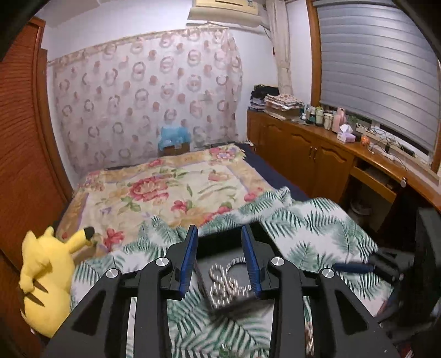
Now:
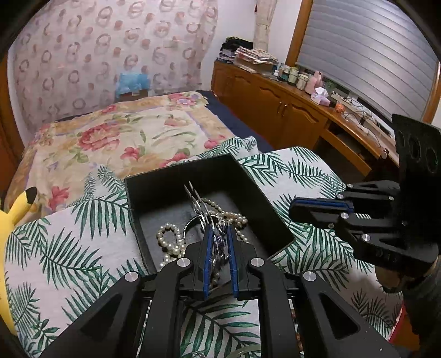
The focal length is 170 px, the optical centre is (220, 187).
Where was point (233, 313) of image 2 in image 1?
[254, 321]
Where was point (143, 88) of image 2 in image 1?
[185, 142]
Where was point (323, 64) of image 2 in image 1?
[344, 98]
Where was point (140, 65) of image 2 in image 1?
[179, 119]
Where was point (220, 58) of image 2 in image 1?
[251, 107]
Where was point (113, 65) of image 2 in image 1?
[153, 118]
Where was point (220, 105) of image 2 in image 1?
[256, 158]
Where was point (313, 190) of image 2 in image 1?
[326, 237]
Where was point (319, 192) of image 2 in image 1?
[331, 238]
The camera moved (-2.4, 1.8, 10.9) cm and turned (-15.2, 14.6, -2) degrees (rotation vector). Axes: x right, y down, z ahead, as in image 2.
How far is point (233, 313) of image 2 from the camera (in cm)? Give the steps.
Match in image 1: (254, 321)
Lens distortion: too large to triangulate
Depth ≈ 13.8 cm
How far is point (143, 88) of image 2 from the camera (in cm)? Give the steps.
Match in image 1: (185, 142)
Lens distortion: too large to triangulate
Depth ≈ 139.1 cm
